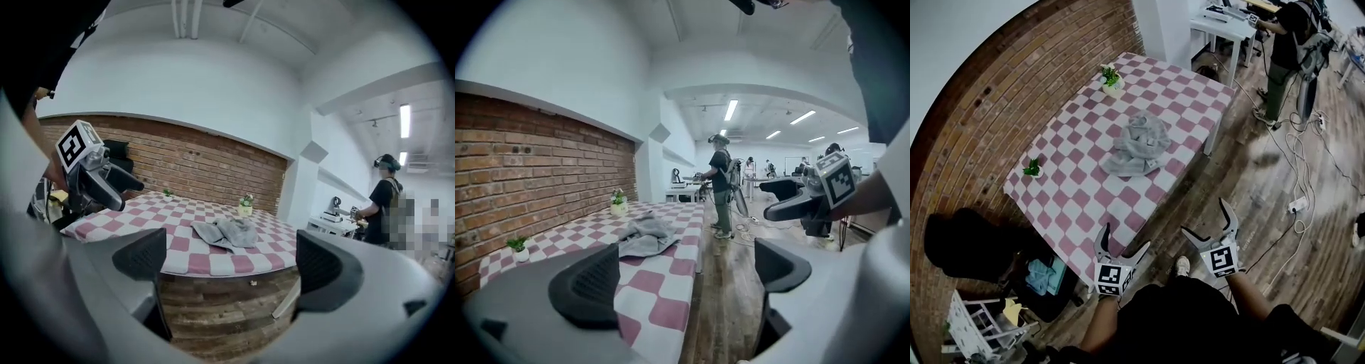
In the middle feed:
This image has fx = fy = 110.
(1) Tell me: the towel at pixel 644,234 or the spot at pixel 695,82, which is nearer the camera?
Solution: Going with the towel at pixel 644,234.
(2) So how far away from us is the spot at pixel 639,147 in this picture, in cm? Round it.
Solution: 132 cm from the camera.
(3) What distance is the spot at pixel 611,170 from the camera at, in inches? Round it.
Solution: The depth is 38 in.
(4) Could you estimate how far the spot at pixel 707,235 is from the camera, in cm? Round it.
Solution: About 170 cm.
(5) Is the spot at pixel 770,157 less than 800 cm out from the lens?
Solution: yes
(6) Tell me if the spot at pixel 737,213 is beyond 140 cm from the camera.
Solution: yes
